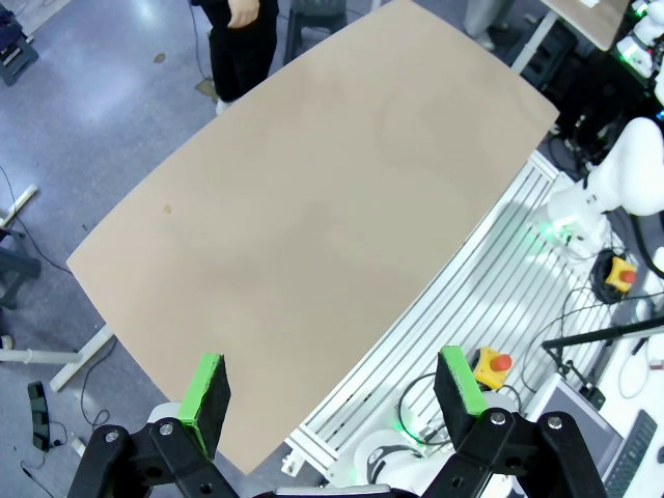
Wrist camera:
From the viewpoint of this photo, the spot at pixel x=252, y=123 is eight hundred ten millimetres away.
Looking at the spot at pixel x=364, y=257 and the spot at pixel x=63, y=281, what sits nearer the lens is the spot at pixel x=364, y=257.
The scene depth at the spot at pixel x=366, y=238 is seven hundred fifty-four millimetres.
The spot at pixel x=589, y=280 lies at roughly nine hundred eleven millimetres from the camera.
From where the picture was taken, the spot at pixel x=273, y=169 is about seven hundred eighty-one millimetres away.
The camera is separated from the spot at pixel x=534, y=47 by one thousand five hundred thirty millimetres.
The estimated distance from the spot at pixel x=63, y=281 to the spot at pixel x=364, y=257 is one thousand six hundred thirty-six millimetres.
Going straight from the spot at pixel x=366, y=238 to the spot at pixel x=589, y=280 covers seven hundred six millimetres.
